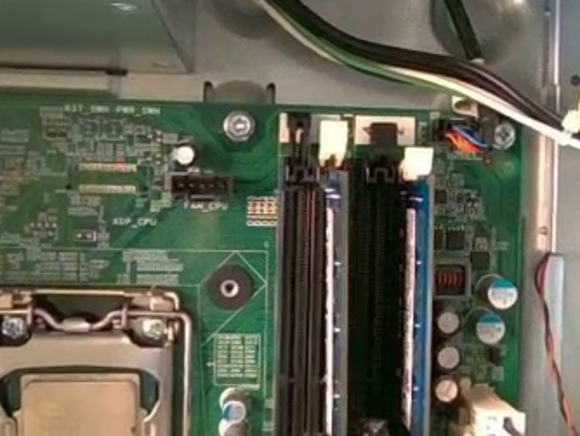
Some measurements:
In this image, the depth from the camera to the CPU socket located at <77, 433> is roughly 18.1 cm.
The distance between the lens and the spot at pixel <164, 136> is 18.4 cm.
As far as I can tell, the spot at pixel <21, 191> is 18.2 cm from the camera.
